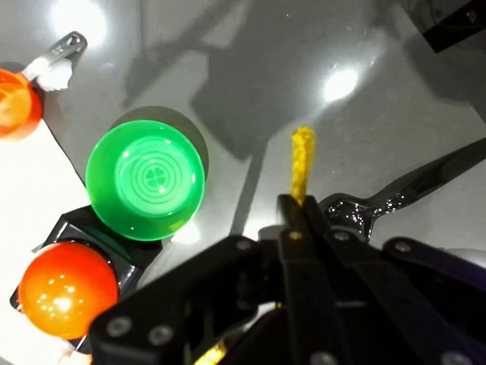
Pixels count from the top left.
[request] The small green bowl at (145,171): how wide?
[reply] About 12.0 cm.
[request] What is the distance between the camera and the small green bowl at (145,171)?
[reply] Its depth is about 39.5 cm.
